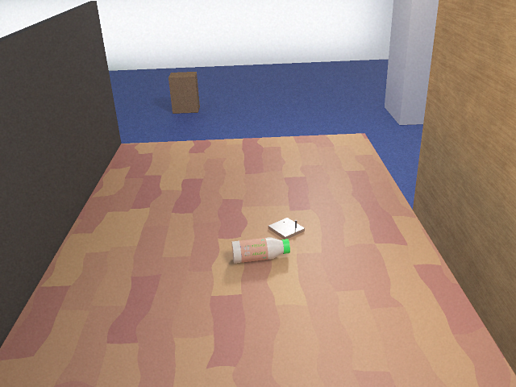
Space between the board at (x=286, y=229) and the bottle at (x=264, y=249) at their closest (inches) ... 2 inches
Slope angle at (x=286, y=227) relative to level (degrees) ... 0 deg
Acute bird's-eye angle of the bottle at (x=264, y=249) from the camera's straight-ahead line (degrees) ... 82 deg
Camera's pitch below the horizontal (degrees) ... 27 deg
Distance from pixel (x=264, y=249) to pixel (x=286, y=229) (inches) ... 5 inches
